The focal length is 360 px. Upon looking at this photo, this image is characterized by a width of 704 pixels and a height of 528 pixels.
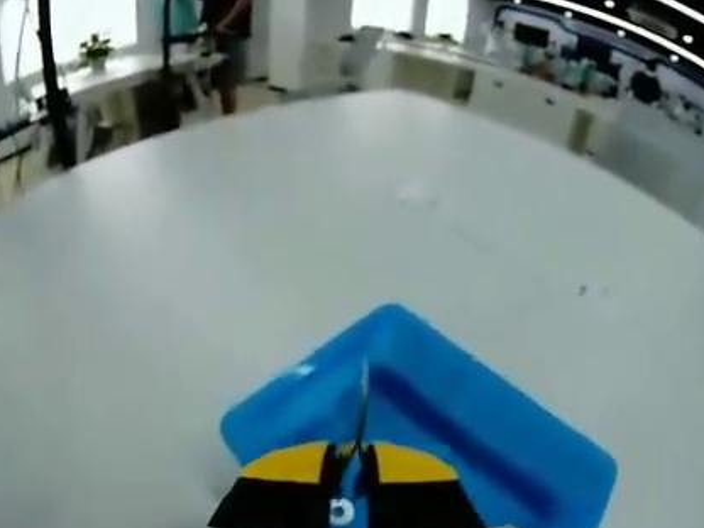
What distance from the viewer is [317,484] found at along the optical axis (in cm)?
7.2

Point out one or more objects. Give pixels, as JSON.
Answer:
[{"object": "tweezers", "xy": [363, 408]}]

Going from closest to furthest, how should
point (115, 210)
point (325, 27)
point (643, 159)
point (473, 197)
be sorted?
point (115, 210) < point (473, 197) < point (643, 159) < point (325, 27)

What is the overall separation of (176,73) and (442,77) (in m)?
2.440

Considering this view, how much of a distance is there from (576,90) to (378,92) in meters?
4.537

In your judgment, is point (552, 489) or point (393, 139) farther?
point (393, 139)

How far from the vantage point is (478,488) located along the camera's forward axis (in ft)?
0.550

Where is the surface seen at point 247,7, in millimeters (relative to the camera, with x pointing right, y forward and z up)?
(-623, 1708, 1558)

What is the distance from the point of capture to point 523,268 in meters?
0.340

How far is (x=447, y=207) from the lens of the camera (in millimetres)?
419

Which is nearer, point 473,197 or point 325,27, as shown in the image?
point 473,197

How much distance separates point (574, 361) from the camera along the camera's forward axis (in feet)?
0.815

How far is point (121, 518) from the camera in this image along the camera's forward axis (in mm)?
130

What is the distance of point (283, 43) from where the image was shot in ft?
10.873

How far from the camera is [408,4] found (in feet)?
13.931

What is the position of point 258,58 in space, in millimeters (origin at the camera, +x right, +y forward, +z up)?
(-1112, 3690, 2462)

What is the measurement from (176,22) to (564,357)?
1837 millimetres

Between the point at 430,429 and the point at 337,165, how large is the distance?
382 mm
